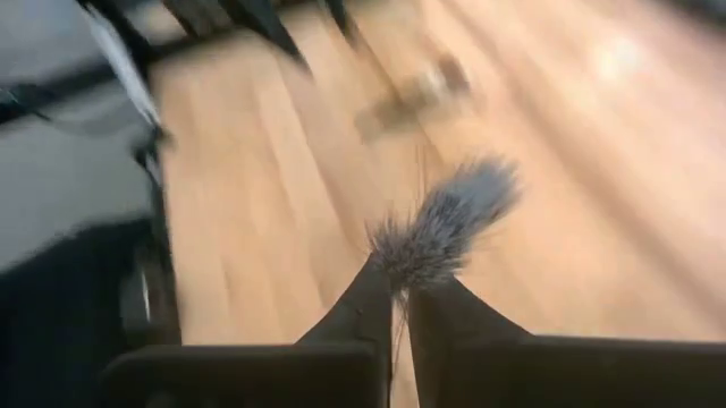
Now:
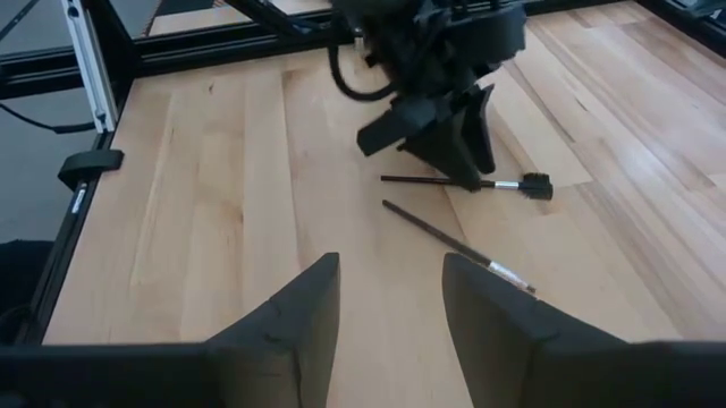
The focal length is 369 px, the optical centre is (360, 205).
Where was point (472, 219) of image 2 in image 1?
[435, 131]
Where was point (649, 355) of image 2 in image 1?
on the gripper
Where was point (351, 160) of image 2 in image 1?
[339, 107]
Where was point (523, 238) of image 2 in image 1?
[470, 136]
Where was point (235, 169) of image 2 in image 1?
[262, 129]
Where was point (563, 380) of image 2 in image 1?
on the gripper
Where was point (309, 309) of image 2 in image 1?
on the gripper
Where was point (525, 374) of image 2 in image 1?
on the gripper
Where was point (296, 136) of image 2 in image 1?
[299, 97]
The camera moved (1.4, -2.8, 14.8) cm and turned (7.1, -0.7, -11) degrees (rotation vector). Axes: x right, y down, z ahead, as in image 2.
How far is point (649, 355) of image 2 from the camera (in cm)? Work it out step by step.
In image 1: it moves with the camera, so can't triangulate
Estimated depth ≈ 4.1 cm
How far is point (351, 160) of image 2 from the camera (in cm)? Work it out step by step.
In image 1: (339, 107)
Lens distortion: small
With the camera's turn undone = (339, 107) rotated by (-7.1, 0.7, 11) degrees = (358, 153)
Disparity in x = 358 - 351 = 7 px, too small to triangulate
Estimated depth ≈ 36.7 cm
